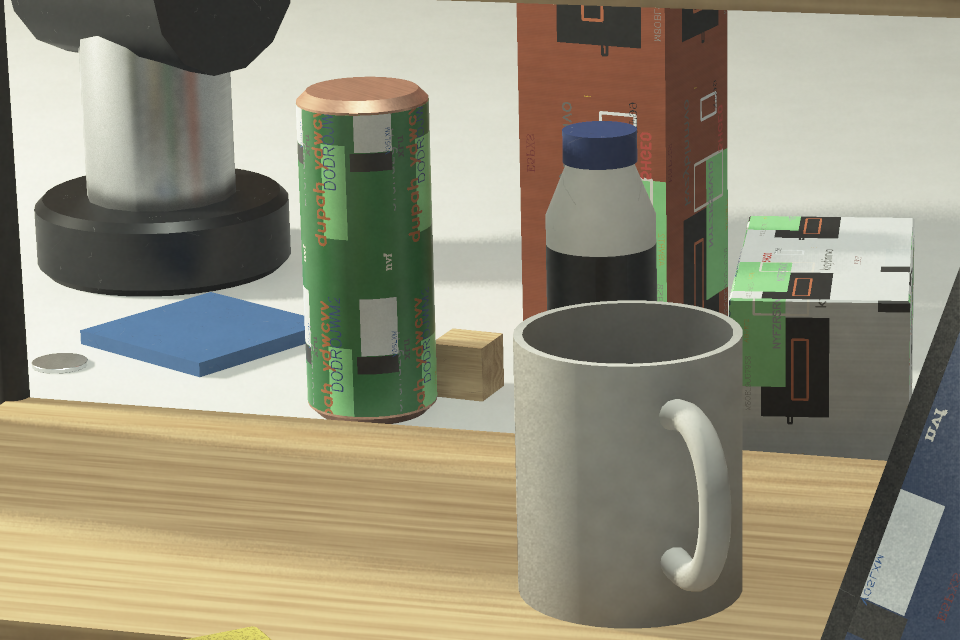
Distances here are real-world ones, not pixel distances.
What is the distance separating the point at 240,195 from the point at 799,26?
2.071 feet

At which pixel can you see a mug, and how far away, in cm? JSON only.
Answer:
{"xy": [629, 463], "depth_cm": 102.5}

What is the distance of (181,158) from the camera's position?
1.497 m

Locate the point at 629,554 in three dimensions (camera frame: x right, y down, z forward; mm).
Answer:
(48, 75, 1033)

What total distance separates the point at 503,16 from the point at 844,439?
939 mm

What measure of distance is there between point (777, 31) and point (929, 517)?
1216mm

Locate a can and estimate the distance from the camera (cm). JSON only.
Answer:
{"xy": [367, 249], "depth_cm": 127.6}

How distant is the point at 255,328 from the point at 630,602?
414 millimetres

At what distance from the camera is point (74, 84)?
1.941 metres

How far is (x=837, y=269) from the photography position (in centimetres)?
123.9

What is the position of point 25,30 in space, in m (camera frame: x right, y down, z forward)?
(-0.297, -0.189, 2.105)

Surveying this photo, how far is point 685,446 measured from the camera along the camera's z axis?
1.027 meters

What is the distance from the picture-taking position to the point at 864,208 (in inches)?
63.56

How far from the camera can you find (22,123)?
72.55 inches

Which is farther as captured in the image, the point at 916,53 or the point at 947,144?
the point at 916,53

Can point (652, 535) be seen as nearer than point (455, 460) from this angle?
Yes

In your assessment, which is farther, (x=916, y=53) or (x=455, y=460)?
(x=916, y=53)

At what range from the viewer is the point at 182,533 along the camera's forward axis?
3.726ft

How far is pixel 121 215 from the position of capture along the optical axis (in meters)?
1.496
